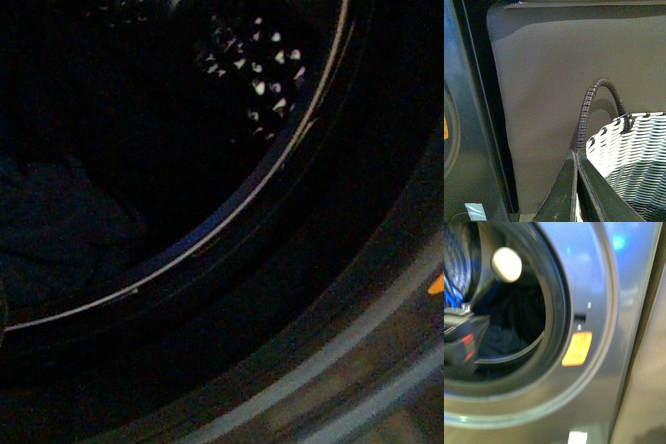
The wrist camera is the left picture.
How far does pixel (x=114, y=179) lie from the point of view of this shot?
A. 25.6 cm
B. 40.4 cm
B. 40.4 cm
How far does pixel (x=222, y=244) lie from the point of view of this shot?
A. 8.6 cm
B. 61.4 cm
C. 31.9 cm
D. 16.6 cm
C. 31.9 cm
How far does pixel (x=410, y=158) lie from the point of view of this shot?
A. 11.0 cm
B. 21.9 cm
B. 21.9 cm
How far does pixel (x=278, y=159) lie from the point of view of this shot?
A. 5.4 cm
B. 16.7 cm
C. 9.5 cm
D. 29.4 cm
D. 29.4 cm
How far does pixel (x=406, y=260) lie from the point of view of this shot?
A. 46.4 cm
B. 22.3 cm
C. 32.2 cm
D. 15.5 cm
B. 22.3 cm
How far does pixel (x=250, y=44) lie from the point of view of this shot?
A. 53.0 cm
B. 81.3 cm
A. 53.0 cm
